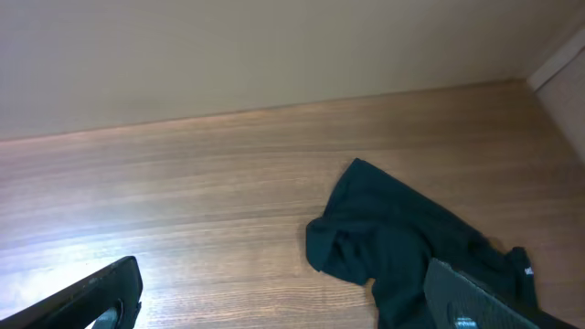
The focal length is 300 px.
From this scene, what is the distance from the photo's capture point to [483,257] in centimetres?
43.3

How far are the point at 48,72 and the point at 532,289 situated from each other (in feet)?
2.61

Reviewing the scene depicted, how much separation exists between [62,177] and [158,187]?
0.20 metres

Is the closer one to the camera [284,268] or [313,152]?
[284,268]

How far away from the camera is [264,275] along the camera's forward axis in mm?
453

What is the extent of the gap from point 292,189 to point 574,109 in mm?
535

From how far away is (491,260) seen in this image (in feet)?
1.41

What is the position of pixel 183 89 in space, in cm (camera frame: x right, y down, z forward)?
(-19.4, -13.6, 53.9)

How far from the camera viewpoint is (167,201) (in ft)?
1.72

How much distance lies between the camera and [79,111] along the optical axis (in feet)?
1.83

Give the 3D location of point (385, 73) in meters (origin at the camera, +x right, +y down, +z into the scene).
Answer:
(0.181, -0.171, 0.560)

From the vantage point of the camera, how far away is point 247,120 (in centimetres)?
60.3

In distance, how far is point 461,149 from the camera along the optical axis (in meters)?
0.55

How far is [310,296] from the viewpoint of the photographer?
435mm

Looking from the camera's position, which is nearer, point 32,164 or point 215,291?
point 215,291

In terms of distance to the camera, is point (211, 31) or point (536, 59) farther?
point (536, 59)

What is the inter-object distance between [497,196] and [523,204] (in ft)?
0.13

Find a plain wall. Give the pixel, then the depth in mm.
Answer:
(273,55), 493 mm
